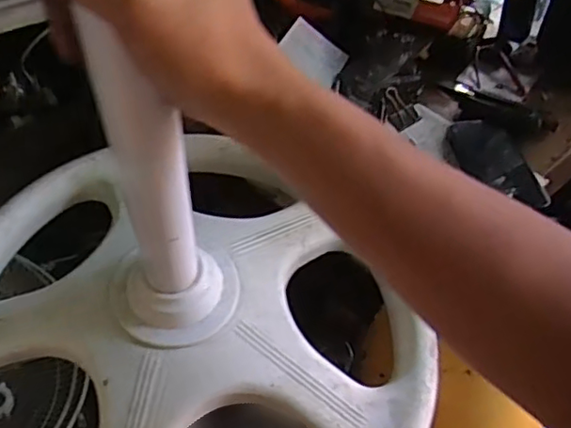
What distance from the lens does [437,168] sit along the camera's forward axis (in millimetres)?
266

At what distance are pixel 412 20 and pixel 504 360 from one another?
73.8cm

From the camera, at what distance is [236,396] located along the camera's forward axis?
0.423 metres

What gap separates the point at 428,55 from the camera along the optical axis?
0.948 meters

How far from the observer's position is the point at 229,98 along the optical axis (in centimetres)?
24.2

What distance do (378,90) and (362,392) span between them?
20.55 inches

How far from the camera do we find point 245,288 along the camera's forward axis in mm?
450

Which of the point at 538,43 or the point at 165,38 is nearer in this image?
the point at 165,38

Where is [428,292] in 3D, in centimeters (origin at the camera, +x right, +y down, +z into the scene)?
(6.7, 3.7, 28.3)

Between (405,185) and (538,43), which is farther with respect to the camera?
(538,43)

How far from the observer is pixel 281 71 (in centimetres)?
24.3

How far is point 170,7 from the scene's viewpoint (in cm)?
20.9

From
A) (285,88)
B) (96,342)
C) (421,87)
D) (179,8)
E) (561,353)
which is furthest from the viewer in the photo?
(421,87)

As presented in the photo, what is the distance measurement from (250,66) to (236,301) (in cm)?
23.8

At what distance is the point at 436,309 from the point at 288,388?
179 millimetres

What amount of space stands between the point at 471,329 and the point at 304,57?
0.680 meters

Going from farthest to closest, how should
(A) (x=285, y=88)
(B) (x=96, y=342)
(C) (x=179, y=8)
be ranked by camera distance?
(B) (x=96, y=342) > (A) (x=285, y=88) > (C) (x=179, y=8)

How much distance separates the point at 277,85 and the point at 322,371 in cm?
26.6

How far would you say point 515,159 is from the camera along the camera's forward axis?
2.622ft

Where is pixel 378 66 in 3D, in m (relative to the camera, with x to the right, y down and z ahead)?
(0.139, -0.221, 0.914)

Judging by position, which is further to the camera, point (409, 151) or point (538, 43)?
point (538, 43)

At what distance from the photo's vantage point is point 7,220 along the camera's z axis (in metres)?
0.529

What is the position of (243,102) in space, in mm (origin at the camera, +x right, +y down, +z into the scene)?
(-17, -45, 243)
